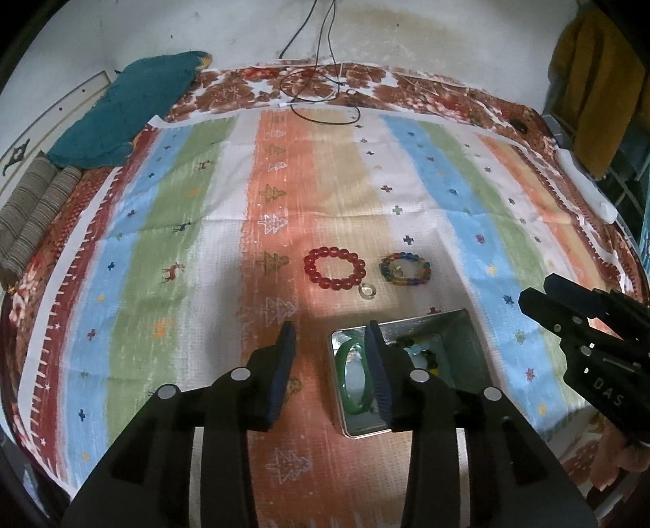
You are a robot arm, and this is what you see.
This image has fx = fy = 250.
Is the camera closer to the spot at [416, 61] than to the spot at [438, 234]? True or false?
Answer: false
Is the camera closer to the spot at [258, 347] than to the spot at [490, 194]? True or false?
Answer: true
